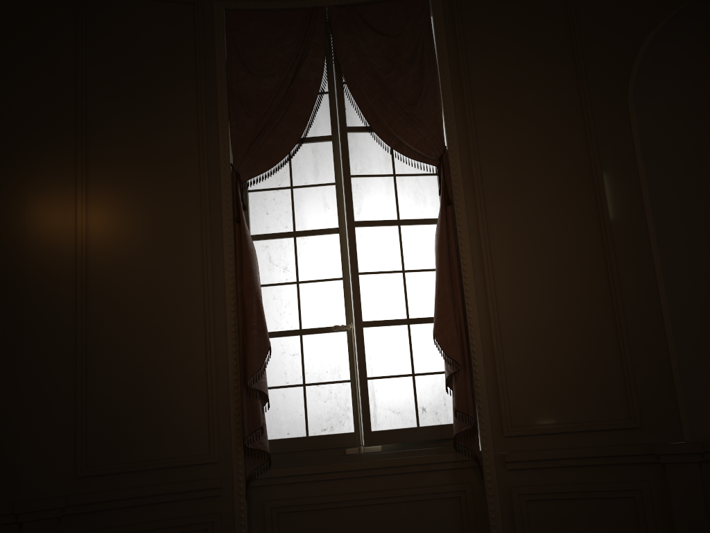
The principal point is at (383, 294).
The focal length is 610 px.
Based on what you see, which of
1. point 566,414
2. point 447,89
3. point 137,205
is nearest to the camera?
point 566,414

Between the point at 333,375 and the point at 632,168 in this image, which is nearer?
the point at 632,168

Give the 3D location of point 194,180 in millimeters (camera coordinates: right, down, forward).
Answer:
(-1109, -670, 3611)

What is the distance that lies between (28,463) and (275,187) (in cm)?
205

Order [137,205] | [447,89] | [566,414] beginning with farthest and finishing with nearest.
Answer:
[447,89] → [137,205] → [566,414]

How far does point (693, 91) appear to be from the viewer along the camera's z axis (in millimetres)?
3526

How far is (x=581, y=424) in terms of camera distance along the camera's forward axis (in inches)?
127

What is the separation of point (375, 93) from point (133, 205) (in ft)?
5.19

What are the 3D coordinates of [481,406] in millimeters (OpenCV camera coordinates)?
(541, 613, 3389)

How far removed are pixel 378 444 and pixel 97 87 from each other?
103 inches

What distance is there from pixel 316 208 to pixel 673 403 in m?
2.32

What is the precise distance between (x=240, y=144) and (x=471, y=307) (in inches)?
66.6

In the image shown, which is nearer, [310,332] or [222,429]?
[222,429]

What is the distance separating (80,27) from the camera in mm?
3546

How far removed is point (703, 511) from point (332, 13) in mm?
3507

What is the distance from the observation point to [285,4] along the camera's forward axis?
392cm

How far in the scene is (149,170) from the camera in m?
3.55

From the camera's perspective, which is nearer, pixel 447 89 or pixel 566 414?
pixel 566 414

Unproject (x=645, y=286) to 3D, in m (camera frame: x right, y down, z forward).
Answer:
(1.36, -0.04, 3.20)

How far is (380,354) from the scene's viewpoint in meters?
3.64

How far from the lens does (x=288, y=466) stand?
11.8 feet

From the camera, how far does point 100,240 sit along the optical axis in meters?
3.38

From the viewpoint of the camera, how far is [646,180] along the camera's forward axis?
10.7 ft
